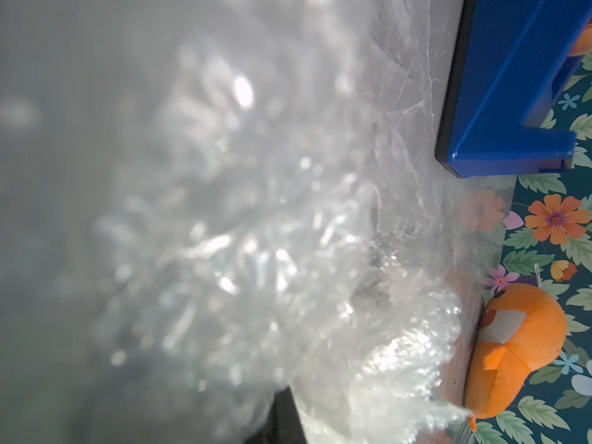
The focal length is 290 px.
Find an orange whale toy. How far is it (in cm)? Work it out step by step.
Pixel: (523, 322)
Opposite edges: (466, 387), (553, 299)
Size in the image = √((553 - 466)² + (387 - 299)²) = 124 px
True size ≈ 17.8 cm
Depth = focal length · true size / size in the image = 290 · 17.8 / 124 = 41.6 cm
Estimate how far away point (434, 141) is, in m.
0.194
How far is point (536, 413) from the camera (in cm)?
55.5
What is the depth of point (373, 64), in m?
0.125
